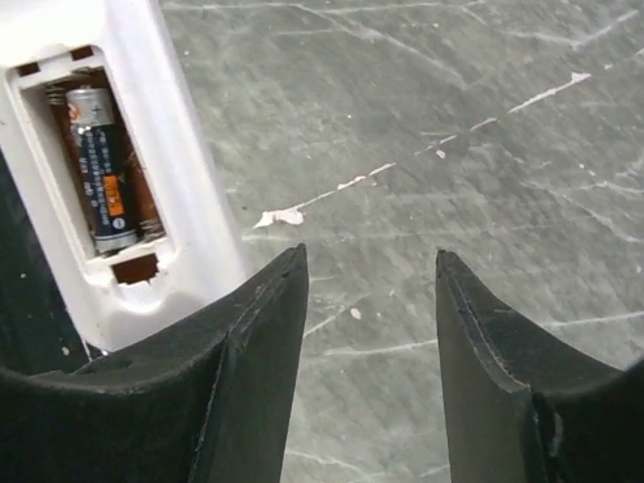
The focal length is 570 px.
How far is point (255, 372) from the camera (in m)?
0.09
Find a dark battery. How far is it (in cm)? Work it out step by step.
Pixel: (97, 136)
Opposite edges: (86, 86), (119, 249)
Span in the image = √((119 - 86)² + (249 - 86)²) = 166 px
Actual span ≈ 4.2 cm
Depth = focal length × actual span / span in the image = 570 × 4.2 / 166 = 14.4 cm
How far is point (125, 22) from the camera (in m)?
0.14
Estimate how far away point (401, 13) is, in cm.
49.4
